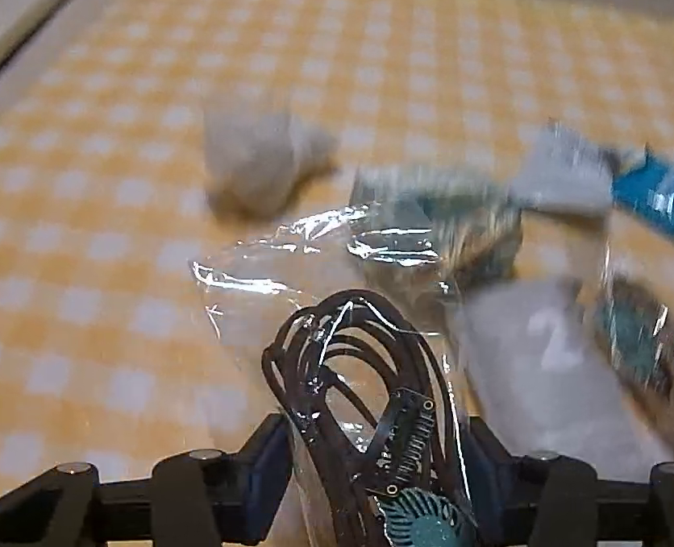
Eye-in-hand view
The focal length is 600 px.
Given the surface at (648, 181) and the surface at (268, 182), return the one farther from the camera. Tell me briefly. The surface at (648, 181) is further away.
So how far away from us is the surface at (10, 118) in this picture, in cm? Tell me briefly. Depth: 37.3 centimetres.
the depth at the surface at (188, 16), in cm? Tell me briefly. The depth is 47.8 centimetres.
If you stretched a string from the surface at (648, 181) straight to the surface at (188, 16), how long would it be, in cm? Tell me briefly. Estimated: 39.2 centimetres.
